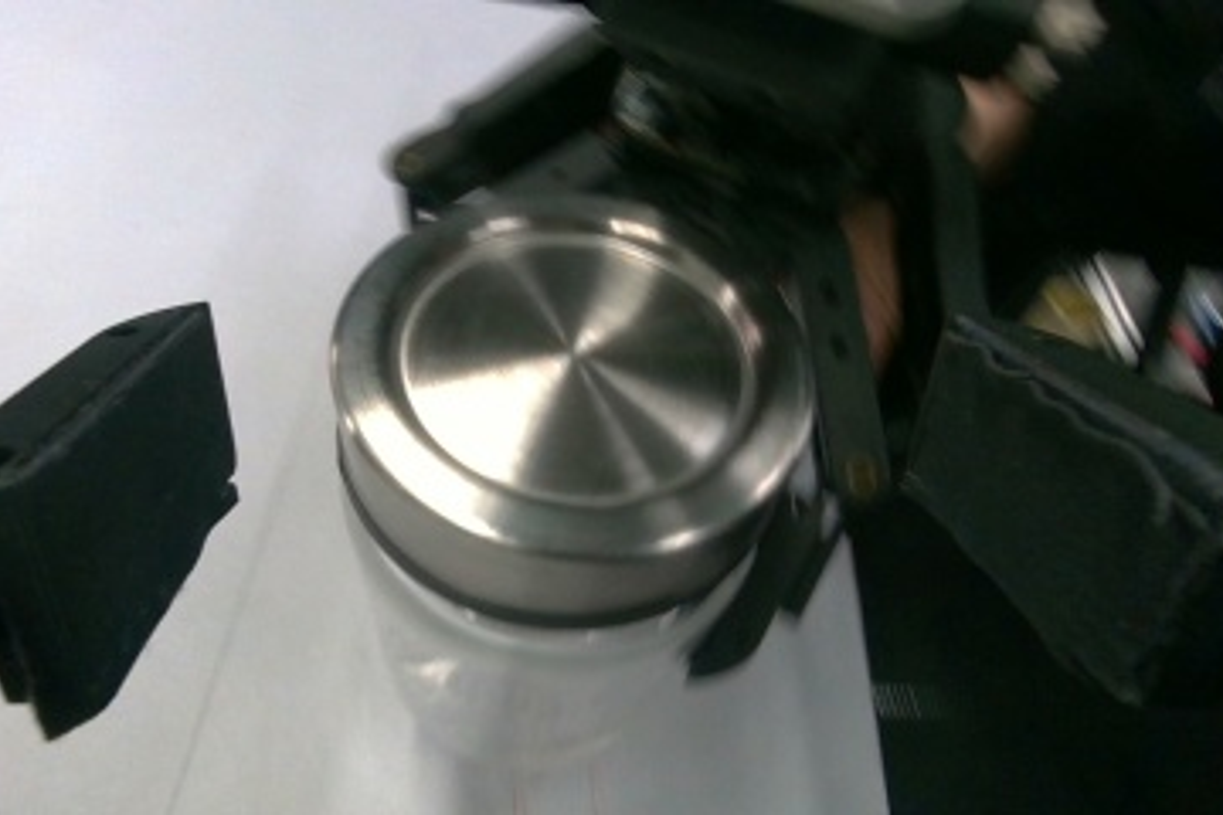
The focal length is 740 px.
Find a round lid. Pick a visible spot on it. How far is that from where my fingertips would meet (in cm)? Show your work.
Where the fingertips would meet: at (559, 376), depth ~ 10.8 cm
Round lid: at (569, 375), depth ~ 10.7 cm
Ahead = object depth - fingertip depth = 10.7 - 10.8 = -0.1 cm
Right of the fingertips ~ 0.1 cm
Down from the fingertips ~ 0.0 cm
Straight-line distance = sqrt(ahead**2 + right**2 + down**2) = sqrt((-0.1)**2 + 0.1**2 + 0.0**2) = 0.1 cm
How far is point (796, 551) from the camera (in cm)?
13.3
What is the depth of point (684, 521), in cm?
9.6
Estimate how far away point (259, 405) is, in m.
0.27
